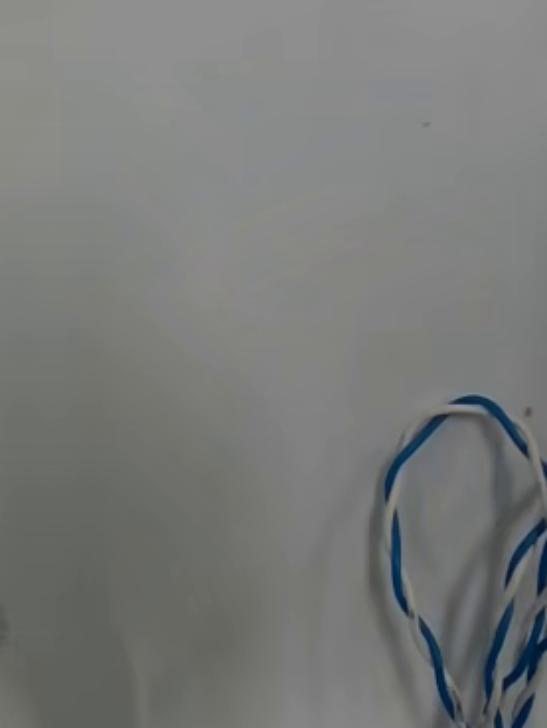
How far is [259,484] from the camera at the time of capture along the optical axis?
9.9 cm

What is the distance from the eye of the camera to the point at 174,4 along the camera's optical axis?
8.9 centimetres

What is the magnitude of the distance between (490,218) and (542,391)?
0.89 inches

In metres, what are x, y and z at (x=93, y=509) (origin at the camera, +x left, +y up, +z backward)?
(0.023, -0.019, -0.100)

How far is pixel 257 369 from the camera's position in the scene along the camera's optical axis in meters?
0.096

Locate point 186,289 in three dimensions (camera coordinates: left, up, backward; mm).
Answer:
(10, 9, -95)

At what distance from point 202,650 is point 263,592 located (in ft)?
0.039

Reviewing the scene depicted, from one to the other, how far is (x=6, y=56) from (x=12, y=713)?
3.30 inches

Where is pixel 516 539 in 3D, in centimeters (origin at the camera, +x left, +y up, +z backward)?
(-3.2, -2.3, -10.1)

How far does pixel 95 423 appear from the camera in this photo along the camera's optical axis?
98 millimetres

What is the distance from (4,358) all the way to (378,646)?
6.2 centimetres

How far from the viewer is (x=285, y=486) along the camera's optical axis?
9.9 cm

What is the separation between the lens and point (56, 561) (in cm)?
10.2

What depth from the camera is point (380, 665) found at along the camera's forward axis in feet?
0.343

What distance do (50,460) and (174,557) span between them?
2.0 cm

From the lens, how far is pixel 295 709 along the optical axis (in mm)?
106

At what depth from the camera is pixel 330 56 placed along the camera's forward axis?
90 millimetres

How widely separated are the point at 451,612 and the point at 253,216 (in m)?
0.058
